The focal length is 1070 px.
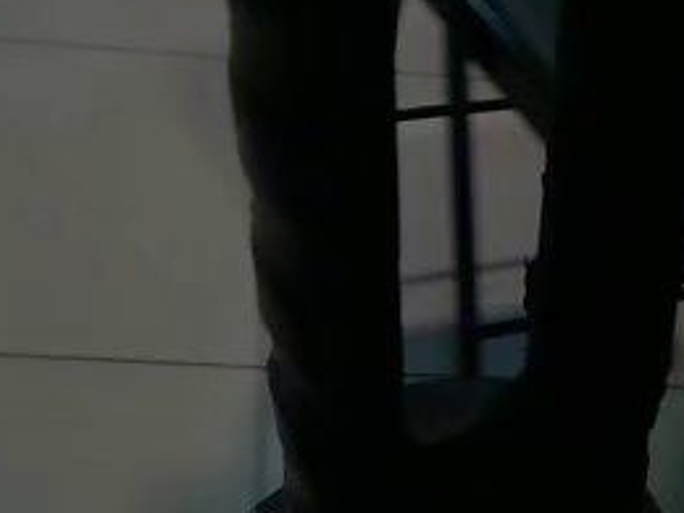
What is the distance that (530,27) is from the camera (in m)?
0.82

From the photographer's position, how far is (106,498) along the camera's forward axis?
2.938ft

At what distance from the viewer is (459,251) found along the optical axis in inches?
33.76

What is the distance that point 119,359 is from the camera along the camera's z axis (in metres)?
1.01
